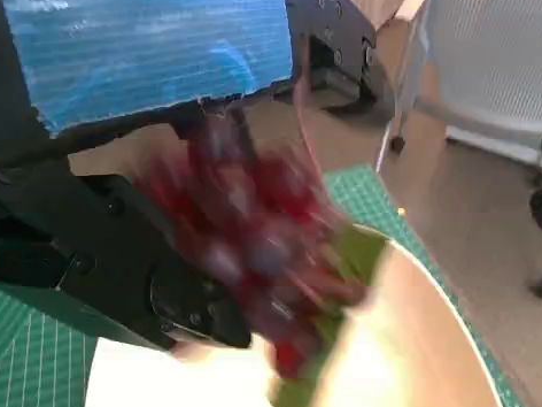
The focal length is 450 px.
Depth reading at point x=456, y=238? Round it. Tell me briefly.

Approximately 4 feet.

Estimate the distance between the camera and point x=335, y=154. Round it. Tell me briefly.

5 feet.

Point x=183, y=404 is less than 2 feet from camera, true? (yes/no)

Yes

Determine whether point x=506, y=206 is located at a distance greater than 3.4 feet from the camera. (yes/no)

Yes

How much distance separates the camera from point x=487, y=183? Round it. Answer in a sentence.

Its depth is about 5 feet.

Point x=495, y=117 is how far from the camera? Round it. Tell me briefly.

About 3 feet from the camera.

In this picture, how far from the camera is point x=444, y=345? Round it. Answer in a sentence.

It's about 1 foot away.

